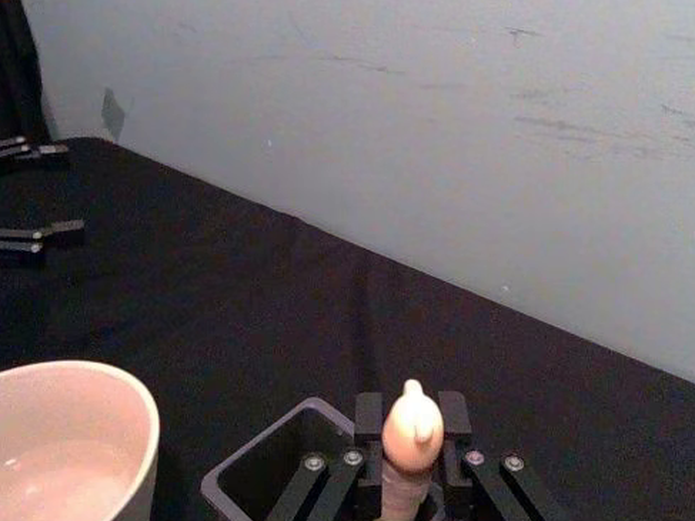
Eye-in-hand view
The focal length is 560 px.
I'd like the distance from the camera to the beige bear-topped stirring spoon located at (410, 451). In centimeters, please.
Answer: 14.2 cm
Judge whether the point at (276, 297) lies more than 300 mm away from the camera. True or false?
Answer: true
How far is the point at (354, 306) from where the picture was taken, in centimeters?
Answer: 47.0 cm
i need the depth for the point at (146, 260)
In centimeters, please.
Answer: 54.5 cm
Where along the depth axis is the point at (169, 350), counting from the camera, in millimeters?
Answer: 431 mm
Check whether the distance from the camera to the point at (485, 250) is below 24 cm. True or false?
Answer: false
